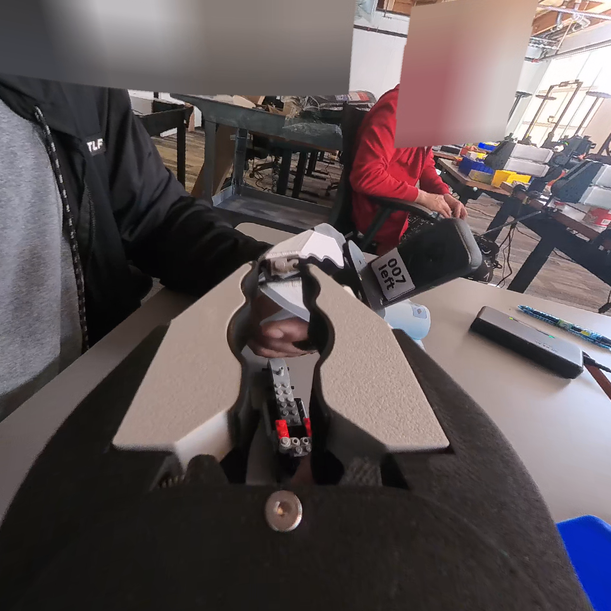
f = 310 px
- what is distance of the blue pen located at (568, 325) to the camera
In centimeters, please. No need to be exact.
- ~53 cm.
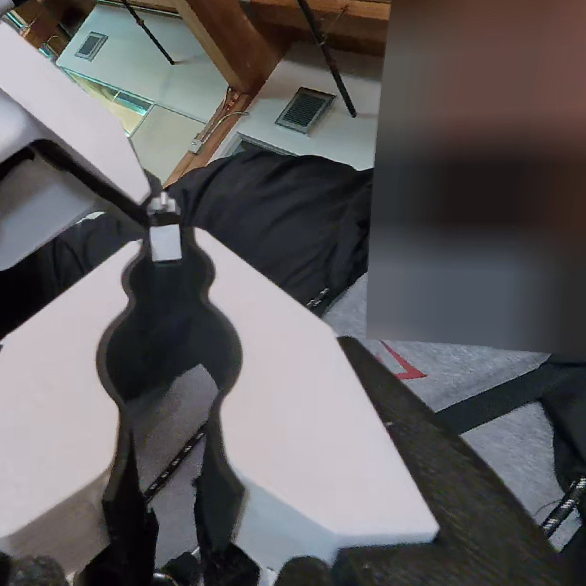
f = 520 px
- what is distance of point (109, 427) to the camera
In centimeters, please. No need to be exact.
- ~7 cm.
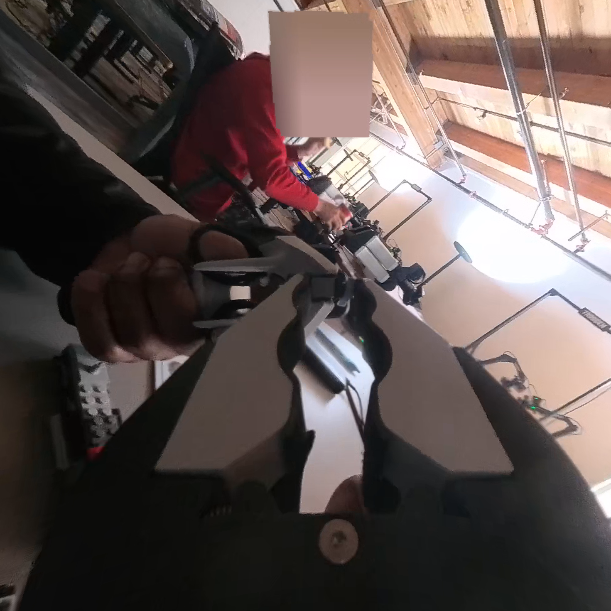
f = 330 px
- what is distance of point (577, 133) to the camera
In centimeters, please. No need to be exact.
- ~337 cm.
